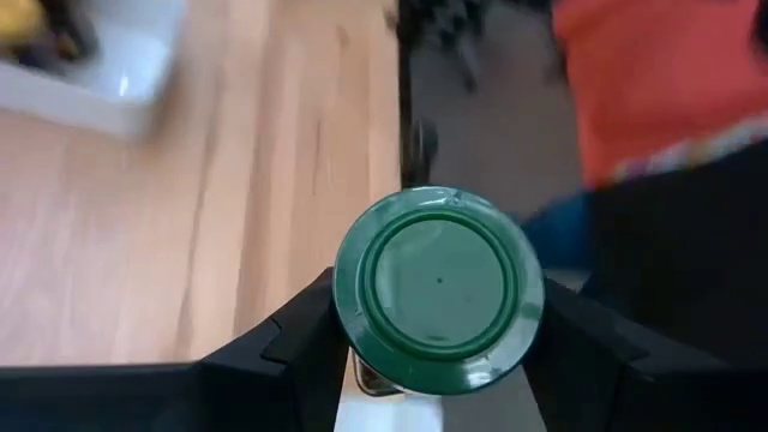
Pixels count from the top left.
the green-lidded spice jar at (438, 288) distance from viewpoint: 8.0 cm
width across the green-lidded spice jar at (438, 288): 4.2 cm
